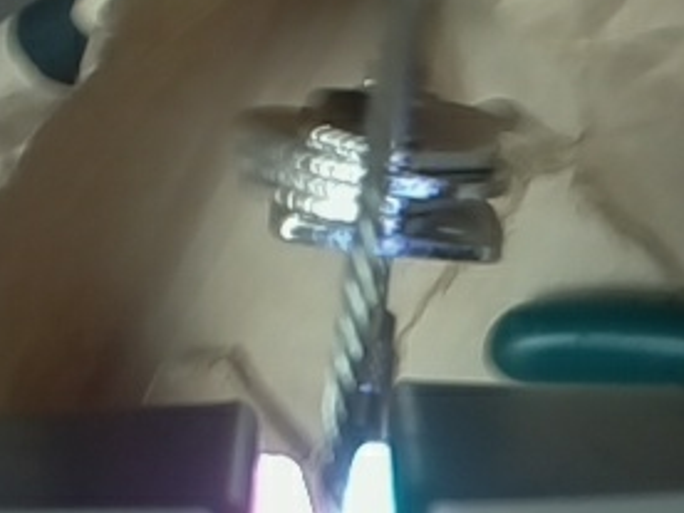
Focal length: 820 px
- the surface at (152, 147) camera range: 0.231 meters
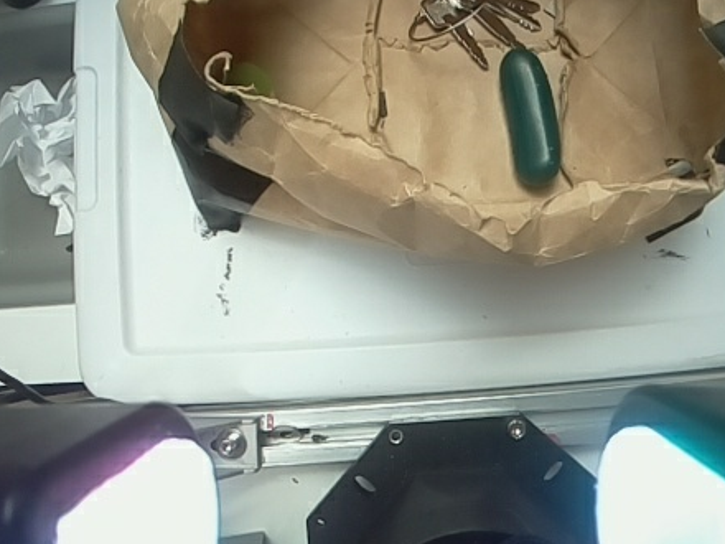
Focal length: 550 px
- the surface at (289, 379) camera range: 0.289 meters
